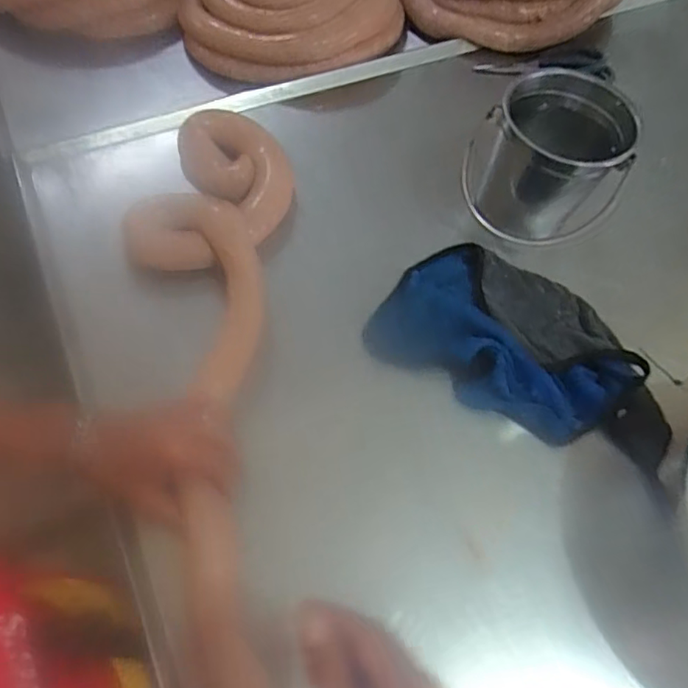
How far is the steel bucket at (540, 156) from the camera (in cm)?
60.6
